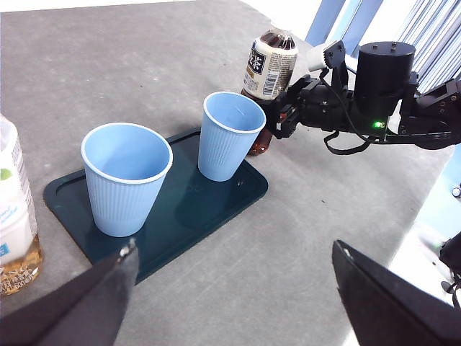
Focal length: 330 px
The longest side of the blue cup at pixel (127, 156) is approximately 121 mm.
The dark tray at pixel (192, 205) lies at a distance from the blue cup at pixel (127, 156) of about 117 mm.
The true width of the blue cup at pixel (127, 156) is 80 mm.
